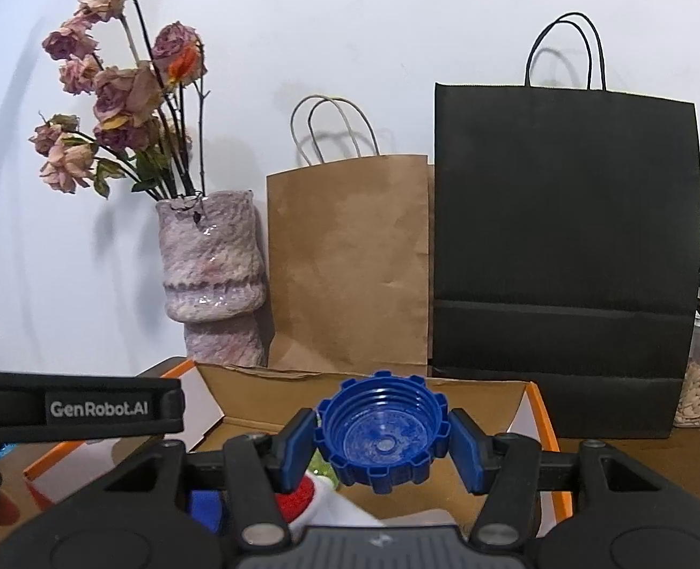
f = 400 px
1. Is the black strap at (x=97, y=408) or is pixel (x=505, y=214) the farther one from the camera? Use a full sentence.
Between the black strap at (x=97, y=408) and pixel (x=505, y=214), the one lying at greater depth is pixel (x=505, y=214).
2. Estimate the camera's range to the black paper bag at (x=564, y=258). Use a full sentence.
Seen from the camera, the black paper bag at (x=564, y=258) lies at a depth of 303 mm.
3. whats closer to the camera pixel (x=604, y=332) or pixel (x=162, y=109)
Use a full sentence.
Of pixel (x=604, y=332) and pixel (x=162, y=109), the lower depth value goes to pixel (x=604, y=332).
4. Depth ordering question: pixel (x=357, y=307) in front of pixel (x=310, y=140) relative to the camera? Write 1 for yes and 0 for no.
1
